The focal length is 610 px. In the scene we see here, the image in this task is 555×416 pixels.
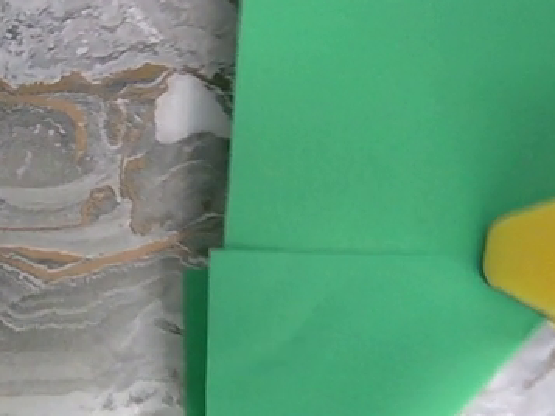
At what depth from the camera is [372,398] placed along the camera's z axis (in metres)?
0.146

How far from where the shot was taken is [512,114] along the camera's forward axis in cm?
16.5

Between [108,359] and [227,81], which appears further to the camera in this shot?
[227,81]

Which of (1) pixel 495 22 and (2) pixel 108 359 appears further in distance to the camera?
(1) pixel 495 22

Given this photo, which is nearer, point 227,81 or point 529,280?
point 529,280

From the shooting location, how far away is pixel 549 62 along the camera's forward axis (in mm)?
169

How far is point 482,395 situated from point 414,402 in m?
0.060

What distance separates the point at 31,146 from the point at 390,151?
8.7 cm

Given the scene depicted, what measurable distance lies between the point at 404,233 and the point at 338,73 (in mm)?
44

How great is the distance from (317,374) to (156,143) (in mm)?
69

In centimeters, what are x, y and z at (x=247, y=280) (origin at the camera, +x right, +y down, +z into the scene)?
(-0.7, 1.8, 14.6)

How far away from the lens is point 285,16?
0.157 meters

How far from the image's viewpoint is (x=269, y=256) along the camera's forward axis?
5.83 inches

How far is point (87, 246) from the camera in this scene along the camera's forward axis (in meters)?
0.140

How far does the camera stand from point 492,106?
0.165m

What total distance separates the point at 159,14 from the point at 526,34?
0.097 meters

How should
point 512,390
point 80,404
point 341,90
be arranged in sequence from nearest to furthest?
1. point 80,404
2. point 341,90
3. point 512,390

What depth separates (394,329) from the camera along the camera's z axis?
149 millimetres

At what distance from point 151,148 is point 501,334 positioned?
98mm

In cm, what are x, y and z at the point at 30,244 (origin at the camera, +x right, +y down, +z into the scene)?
(-5.6, 0.8, 13.4)

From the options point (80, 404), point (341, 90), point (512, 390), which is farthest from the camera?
point (512, 390)

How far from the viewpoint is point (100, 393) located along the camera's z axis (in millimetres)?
137

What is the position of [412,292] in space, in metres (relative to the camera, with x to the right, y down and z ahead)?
(0.033, 0.021, 0.151)
